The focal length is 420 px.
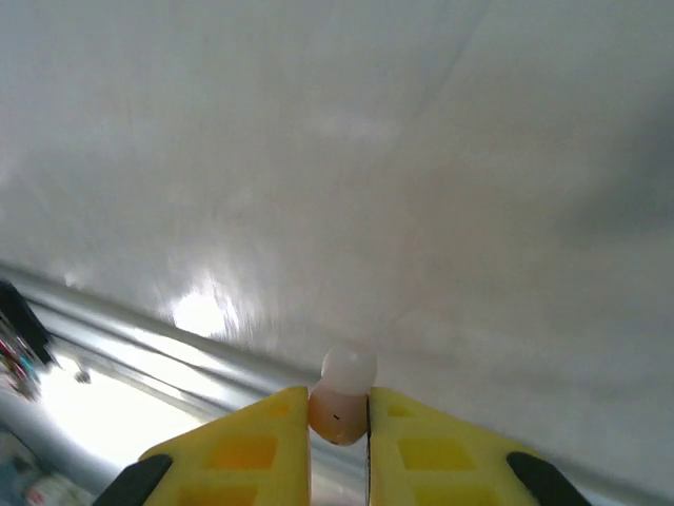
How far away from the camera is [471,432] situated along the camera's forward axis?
69 millimetres

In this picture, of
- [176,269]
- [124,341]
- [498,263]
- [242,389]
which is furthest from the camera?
[124,341]

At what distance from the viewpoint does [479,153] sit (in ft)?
0.25

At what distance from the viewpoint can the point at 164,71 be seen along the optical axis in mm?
96

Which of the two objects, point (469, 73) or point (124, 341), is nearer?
point (469, 73)

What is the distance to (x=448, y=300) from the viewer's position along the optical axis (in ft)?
0.33

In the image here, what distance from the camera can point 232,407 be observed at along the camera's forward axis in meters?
0.20

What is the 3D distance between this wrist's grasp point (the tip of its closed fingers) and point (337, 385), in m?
0.008

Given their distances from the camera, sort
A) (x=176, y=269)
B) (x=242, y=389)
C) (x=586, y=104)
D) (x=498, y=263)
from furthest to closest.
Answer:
(x=242, y=389) > (x=176, y=269) > (x=498, y=263) > (x=586, y=104)

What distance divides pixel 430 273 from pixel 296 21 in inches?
2.38

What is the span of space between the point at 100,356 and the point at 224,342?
0.12 metres

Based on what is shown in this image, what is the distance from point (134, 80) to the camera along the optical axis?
0.334 feet

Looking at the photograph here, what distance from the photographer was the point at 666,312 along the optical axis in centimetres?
7.9

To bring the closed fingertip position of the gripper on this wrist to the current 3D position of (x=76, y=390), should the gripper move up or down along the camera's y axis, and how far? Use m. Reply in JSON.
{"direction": "down", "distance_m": 0.068}

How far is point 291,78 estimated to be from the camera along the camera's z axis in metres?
0.08

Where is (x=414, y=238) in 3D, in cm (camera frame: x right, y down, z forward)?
(1.9, -0.4, 9.4)

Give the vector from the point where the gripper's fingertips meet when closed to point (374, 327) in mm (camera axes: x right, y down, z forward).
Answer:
(11, -14, 26)

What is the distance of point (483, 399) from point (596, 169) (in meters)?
0.07

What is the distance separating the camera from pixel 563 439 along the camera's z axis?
113mm

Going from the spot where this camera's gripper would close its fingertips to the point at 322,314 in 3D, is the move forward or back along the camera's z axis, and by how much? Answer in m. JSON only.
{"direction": "forward", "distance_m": 0.033}

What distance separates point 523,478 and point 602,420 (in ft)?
0.21

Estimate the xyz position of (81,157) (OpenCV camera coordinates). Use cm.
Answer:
(-8.0, -3.1, 13.1)

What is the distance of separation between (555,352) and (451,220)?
42 mm

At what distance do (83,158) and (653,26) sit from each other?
144 millimetres

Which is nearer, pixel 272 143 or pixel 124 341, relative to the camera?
pixel 272 143

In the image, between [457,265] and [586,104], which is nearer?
[586,104]

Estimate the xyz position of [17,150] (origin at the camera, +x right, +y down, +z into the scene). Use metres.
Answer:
(-0.111, -0.037, 0.145)
